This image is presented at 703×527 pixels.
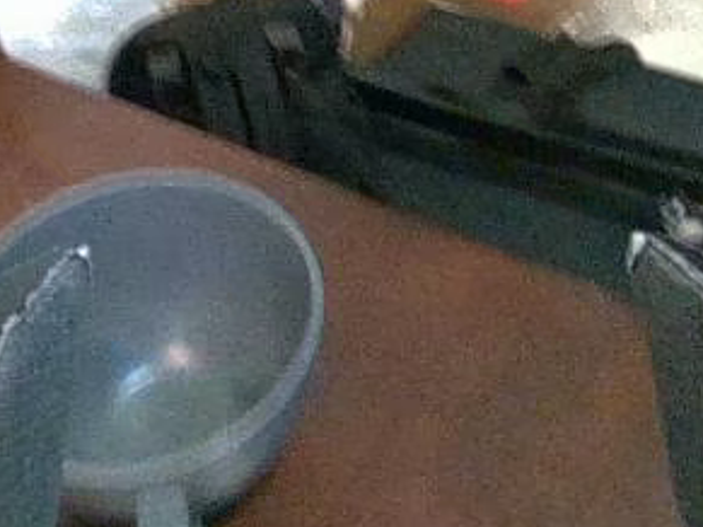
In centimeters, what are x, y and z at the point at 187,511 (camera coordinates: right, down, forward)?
(-3.8, 5.6, 23.3)

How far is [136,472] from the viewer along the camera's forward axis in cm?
23.0

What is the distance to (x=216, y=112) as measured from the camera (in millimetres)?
989

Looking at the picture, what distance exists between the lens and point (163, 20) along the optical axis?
3.189ft

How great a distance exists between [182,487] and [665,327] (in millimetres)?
155

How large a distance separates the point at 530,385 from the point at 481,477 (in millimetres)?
34

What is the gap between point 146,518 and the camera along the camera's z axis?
0.229 m

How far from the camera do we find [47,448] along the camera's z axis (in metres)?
0.092

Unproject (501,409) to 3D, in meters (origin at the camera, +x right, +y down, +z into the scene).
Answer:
(0.043, 0.042, 0.302)

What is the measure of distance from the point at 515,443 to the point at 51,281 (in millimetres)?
218

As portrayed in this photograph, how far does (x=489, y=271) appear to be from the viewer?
1.097ft

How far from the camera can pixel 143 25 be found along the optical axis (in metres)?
0.972

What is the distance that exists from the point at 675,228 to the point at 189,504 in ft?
3.239

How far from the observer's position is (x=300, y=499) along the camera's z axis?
0.285 metres

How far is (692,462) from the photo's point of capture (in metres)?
0.099

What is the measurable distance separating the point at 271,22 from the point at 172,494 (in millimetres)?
815

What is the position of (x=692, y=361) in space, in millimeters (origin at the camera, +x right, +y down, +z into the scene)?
(32, 9, 98)
